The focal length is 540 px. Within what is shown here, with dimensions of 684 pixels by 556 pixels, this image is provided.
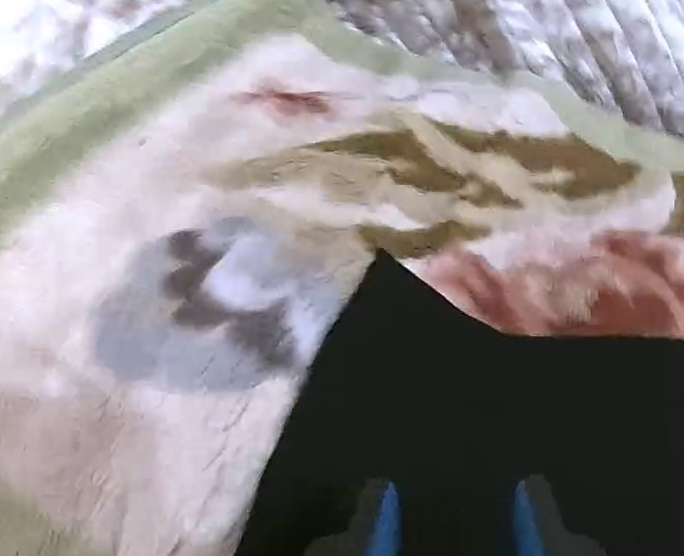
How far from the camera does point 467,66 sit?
1.487ft

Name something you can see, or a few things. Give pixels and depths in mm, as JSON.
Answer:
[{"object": "pants", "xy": [635, 416], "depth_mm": 190}]

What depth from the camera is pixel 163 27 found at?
0.277m

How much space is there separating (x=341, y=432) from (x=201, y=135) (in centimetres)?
18.0

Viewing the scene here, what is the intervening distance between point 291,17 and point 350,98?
97 millimetres

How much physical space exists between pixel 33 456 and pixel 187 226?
11.3cm

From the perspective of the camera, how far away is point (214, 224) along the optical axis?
8.81 inches

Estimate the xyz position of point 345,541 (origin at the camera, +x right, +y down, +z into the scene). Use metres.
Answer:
(-0.001, 0.048, 0.090)

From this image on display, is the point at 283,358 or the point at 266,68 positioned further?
the point at 266,68

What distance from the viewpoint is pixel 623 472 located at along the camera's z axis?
0.171 metres

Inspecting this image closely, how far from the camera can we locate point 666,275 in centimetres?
25.8

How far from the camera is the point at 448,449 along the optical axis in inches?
6.59

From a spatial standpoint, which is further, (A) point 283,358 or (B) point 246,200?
(B) point 246,200

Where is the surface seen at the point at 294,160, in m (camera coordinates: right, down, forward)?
(-0.023, -0.055, 0.247)

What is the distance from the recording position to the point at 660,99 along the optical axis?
403 mm

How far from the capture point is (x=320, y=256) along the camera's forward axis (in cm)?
20.7

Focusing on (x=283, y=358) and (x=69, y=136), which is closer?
(x=283, y=358)

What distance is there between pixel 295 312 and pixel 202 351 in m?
0.035
